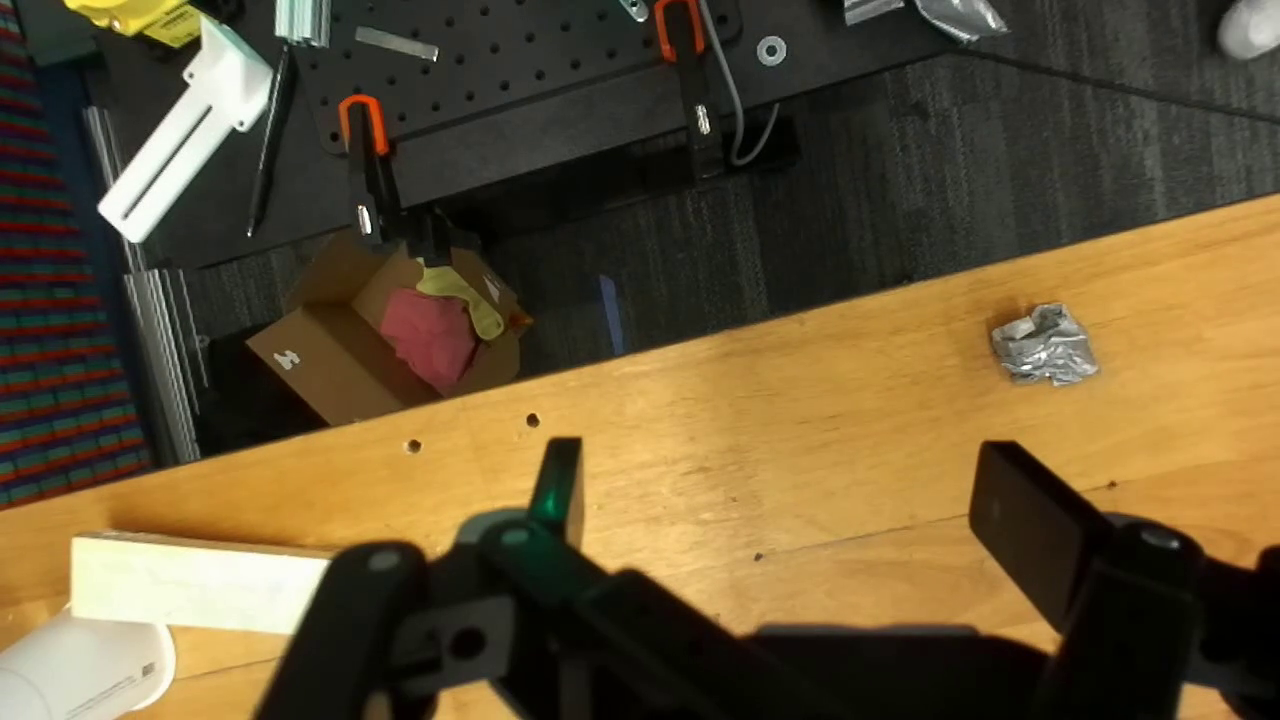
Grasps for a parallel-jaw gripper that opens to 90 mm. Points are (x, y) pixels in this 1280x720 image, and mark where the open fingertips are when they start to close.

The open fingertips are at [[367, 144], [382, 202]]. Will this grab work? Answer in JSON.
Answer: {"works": false, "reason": "too_narrow"}

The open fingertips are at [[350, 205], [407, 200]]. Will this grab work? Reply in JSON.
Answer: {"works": true}

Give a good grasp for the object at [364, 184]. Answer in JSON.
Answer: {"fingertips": [[338, 175], [413, 151]]}

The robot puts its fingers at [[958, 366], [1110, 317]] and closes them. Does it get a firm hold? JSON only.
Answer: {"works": true}

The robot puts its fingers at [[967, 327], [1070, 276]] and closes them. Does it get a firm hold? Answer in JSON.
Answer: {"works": false, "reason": "slips"}

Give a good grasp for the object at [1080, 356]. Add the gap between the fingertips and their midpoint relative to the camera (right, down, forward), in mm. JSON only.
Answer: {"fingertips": [[1019, 403], [1059, 287]], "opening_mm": 69, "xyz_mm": [228, -10, 423]}

